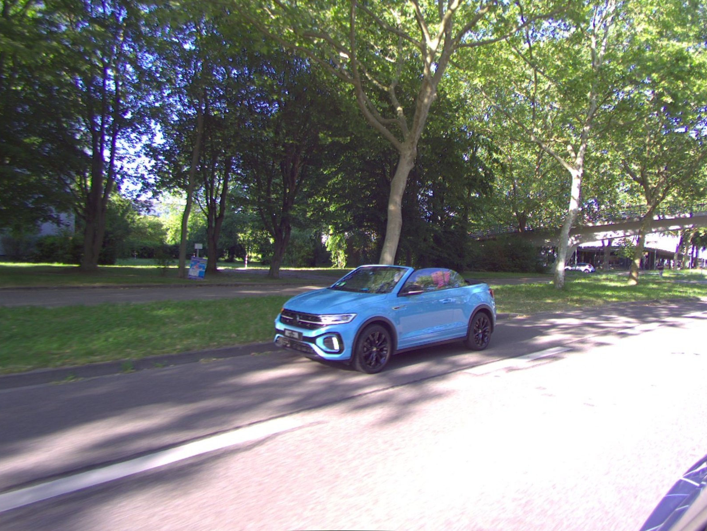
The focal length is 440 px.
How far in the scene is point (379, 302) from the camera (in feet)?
20.3

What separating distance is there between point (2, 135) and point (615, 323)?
17.2m

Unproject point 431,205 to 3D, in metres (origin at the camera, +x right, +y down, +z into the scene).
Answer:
(4.94, -3.66, 27.83)

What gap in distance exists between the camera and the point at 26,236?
25.0 meters

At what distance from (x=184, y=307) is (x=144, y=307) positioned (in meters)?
0.80

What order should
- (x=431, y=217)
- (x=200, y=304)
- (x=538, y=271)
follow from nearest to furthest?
(x=200, y=304) → (x=431, y=217) → (x=538, y=271)

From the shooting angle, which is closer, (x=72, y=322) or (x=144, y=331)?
(x=144, y=331)

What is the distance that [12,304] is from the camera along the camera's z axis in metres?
9.33

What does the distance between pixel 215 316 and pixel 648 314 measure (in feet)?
41.7

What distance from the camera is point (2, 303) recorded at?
9356 millimetres

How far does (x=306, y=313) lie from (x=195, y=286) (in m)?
9.61

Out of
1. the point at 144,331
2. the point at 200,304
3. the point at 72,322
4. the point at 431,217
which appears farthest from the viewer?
the point at 431,217

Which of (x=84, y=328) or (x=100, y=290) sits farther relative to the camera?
(x=100, y=290)

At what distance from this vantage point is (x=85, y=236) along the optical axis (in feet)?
61.7

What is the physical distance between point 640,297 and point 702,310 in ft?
10.8

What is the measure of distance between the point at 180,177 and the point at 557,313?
1753cm

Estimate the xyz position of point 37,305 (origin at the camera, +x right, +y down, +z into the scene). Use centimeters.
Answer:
(-693, 83, 946)

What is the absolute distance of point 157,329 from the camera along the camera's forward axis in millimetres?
7672

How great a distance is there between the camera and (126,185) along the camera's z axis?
23.5 metres

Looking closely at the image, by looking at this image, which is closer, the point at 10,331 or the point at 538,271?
the point at 10,331

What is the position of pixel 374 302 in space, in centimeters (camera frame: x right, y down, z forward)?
(30, 50, 612)

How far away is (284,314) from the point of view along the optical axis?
6.89m

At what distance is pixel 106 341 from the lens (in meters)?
6.62
